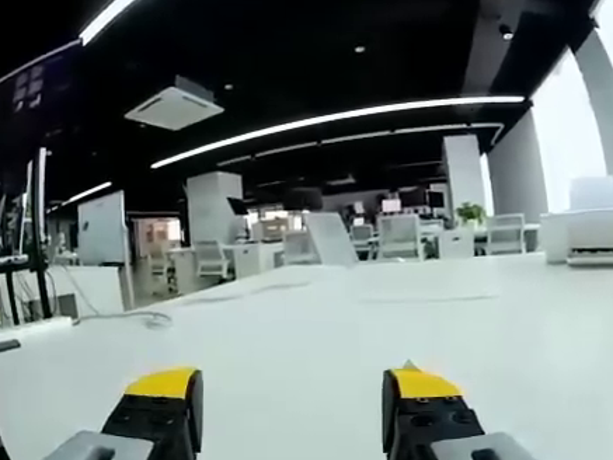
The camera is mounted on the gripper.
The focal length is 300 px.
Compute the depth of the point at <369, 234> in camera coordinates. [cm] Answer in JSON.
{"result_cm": 531.3}
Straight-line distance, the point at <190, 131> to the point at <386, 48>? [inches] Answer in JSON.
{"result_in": 121.3}
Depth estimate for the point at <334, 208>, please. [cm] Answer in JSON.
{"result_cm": 546.0}
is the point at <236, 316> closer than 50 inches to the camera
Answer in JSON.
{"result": true}
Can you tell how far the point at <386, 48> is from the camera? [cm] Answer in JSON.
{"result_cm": 261.0}
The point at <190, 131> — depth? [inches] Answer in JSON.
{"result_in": 163.5}
